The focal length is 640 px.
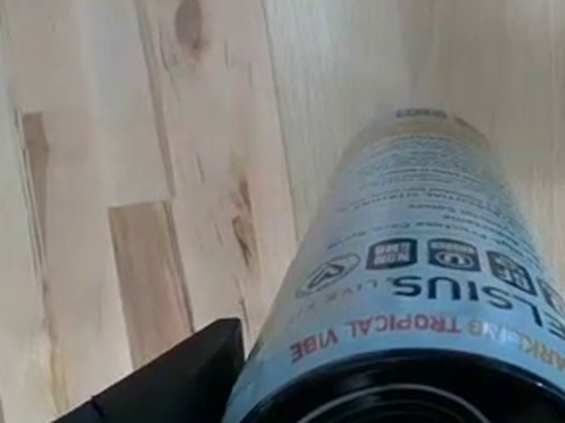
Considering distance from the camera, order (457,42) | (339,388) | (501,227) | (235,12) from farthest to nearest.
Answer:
(235,12), (457,42), (501,227), (339,388)

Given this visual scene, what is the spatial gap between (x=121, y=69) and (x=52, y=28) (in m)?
0.049

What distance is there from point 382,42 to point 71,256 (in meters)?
0.260

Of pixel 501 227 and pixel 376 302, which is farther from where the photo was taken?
pixel 501 227

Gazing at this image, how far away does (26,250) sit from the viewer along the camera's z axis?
41.4cm

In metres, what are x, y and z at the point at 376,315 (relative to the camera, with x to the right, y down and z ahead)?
(0.012, 0.013, 0.079)

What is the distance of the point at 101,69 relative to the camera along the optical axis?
401mm

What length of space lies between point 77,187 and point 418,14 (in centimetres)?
25.6

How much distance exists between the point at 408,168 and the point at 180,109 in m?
0.280

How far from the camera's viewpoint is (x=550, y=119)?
215 millimetres

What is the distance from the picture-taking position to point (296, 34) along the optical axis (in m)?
0.231

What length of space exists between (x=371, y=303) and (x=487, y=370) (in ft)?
0.057

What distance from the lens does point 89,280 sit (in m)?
0.407

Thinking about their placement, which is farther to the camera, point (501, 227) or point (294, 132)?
point (294, 132)

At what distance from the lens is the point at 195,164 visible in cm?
39.2

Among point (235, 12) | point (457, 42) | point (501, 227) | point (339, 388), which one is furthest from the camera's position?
point (235, 12)

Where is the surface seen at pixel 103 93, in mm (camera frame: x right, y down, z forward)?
(-105, -70, 402)

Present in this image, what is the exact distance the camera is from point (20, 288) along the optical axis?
41.6cm

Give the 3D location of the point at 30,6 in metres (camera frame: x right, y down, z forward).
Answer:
(-0.148, -0.122, 0.408)

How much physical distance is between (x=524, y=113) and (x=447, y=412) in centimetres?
16.9

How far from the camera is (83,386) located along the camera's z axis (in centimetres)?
41.0

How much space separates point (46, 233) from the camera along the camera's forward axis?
1.349 ft

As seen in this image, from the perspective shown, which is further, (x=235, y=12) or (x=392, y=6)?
(x=235, y=12)
